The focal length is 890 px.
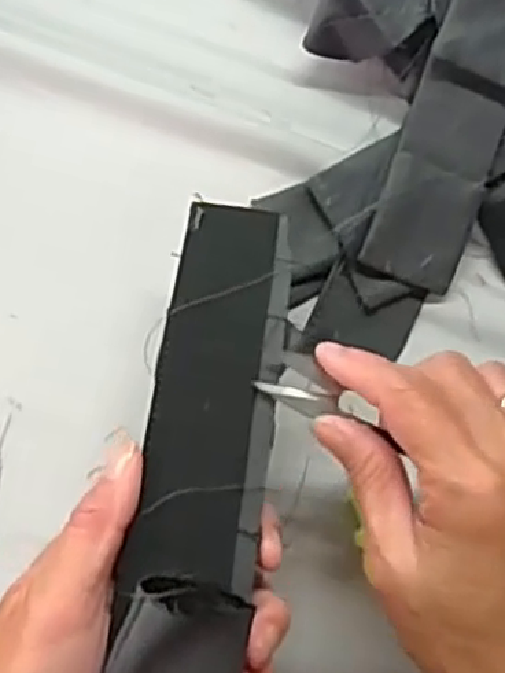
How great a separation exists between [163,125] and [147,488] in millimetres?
196

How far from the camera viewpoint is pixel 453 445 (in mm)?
290

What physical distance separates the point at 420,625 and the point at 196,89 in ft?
0.91

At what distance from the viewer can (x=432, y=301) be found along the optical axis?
0.41 m

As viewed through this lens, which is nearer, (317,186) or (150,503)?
(150,503)

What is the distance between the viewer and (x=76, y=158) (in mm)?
439

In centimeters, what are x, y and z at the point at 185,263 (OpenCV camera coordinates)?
(-2.7, -3.0, 36.1)

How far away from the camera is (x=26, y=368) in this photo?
41.2 cm

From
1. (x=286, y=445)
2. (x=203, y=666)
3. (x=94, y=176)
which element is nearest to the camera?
(x=203, y=666)

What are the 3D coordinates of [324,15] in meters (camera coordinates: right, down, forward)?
(0.035, -0.156, 0.414)

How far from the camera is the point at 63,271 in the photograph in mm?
426

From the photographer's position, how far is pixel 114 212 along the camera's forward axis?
0.43m

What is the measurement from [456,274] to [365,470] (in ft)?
0.43

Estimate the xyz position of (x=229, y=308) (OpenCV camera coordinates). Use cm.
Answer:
(-0.9, -1.2, 35.3)

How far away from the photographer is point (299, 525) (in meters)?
0.38

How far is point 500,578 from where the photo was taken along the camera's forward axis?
0.28 m

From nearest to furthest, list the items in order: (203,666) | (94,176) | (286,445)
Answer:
(203,666)
(286,445)
(94,176)

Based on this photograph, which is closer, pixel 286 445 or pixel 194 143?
pixel 286 445

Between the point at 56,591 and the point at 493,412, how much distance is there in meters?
0.15

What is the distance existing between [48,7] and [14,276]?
0.15 metres

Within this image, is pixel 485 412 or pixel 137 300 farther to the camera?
pixel 137 300

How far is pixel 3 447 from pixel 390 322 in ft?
0.59

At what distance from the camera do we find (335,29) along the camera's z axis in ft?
1.36
